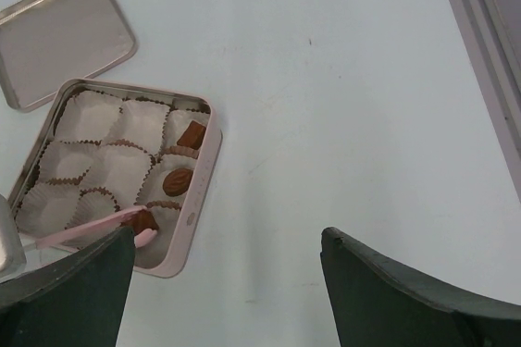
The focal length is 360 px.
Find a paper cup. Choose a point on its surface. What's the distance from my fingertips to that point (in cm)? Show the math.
Where the fingertips would meet: pixel (226, 234), depth ≈ 14.9 cm
Paper cup: pixel (49, 204), depth ≈ 39.9 cm
Ahead = object depth - fingertip depth = 39.9 - 14.9 = 25.0 cm
Right of the fingertips ≈ -19.8 cm
Down from the fingertips ≈ -0.4 cm
Straight-line distance = sqrt(ahead^2 + right^2 + down^2) = sqrt(25.0^2 + (-19.8)^2 + (-0.4)^2) = 31.9 cm
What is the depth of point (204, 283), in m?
0.358
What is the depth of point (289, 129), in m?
0.398
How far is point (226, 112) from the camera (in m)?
0.416
